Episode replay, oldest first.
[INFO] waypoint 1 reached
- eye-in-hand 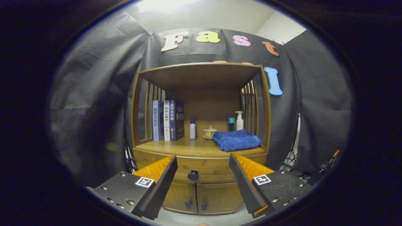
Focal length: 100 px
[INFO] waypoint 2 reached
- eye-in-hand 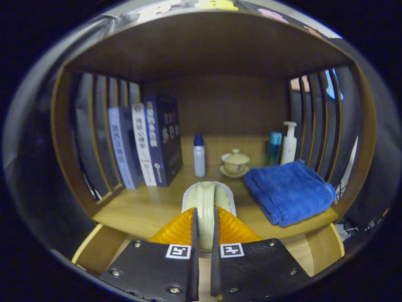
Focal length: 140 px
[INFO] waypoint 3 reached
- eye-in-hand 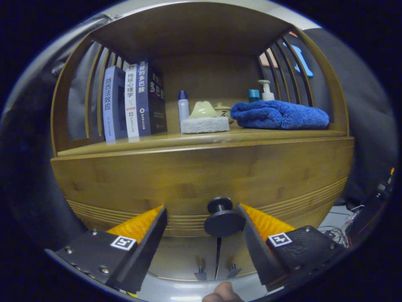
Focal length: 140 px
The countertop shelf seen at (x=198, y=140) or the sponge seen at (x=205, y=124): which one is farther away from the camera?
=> the sponge
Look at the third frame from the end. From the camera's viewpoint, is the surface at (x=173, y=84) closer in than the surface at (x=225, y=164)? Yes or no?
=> no
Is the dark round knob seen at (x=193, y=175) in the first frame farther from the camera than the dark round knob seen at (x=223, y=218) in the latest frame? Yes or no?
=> yes
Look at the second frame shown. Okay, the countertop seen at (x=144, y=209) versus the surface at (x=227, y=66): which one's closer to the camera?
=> the countertop seen at (x=144, y=209)
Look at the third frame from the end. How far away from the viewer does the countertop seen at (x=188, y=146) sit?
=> 48.5 centimeters
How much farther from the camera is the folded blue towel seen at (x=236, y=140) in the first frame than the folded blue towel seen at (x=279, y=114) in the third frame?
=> 24.6 centimeters
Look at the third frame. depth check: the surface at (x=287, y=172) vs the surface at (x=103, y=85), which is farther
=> the surface at (x=103, y=85)
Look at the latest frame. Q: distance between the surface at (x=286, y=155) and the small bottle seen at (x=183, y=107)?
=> 31.5 centimeters
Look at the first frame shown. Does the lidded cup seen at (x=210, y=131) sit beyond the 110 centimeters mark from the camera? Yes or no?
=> no
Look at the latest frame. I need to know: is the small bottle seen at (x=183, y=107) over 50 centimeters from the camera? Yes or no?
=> no
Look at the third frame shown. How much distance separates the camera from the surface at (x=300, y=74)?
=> 24.8 centimeters
